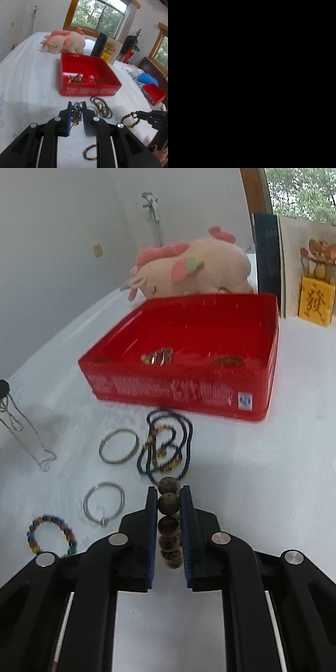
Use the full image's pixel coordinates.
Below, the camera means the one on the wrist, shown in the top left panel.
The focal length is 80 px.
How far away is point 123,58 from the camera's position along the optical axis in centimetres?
228.5

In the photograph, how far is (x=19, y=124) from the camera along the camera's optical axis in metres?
0.142

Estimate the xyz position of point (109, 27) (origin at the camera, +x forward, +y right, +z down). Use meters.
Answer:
(1.786, 0.770, -1.602)

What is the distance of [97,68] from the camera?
484 millimetres

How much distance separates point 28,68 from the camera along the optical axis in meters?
0.299

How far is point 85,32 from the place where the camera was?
5.504 feet

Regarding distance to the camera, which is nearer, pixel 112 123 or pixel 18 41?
pixel 112 123

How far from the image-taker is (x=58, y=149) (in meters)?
0.140

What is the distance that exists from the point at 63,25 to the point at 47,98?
1.835 m

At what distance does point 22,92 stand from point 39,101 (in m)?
0.077

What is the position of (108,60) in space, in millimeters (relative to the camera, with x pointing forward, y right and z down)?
(561, 185, -171)

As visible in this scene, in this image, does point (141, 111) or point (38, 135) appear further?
point (141, 111)

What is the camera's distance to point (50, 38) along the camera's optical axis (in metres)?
0.387

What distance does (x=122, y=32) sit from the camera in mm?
1689

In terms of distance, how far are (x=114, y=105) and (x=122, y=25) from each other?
2348mm

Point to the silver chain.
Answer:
[76,113]

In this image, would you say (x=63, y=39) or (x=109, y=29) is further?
(x=109, y=29)

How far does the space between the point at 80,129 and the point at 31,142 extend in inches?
7.26
